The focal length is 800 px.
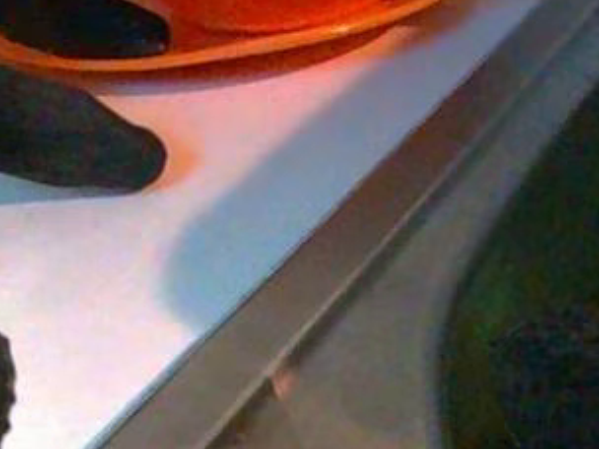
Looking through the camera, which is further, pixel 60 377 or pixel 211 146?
pixel 211 146

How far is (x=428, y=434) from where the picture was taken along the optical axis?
0.508ft

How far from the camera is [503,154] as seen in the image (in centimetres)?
23.2

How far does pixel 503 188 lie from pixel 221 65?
11.7cm

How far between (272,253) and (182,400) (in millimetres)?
56

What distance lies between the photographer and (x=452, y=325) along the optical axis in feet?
0.61

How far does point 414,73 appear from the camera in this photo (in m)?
0.27

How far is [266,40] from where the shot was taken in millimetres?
278

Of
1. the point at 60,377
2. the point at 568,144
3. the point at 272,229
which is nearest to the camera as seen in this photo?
the point at 60,377

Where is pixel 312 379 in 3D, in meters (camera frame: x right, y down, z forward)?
(0.002, 0.033, 0.165)

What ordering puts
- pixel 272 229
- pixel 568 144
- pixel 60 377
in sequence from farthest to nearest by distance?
1. pixel 568 144
2. pixel 272 229
3. pixel 60 377

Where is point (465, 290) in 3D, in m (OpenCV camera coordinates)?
(0.040, 0.016, 0.197)

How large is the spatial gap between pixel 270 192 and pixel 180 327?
57 mm

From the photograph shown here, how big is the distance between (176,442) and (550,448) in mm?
80

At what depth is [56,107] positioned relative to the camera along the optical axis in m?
0.22

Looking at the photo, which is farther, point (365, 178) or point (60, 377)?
point (365, 178)

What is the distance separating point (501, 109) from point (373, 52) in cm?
5.7

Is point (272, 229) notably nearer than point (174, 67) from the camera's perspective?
Yes

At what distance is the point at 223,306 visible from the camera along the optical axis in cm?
18.9

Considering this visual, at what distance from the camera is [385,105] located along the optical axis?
0.26 m

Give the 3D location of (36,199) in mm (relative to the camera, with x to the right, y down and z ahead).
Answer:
(-79, -7, 229)

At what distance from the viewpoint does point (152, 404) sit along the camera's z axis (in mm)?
157

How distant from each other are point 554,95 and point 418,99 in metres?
0.04
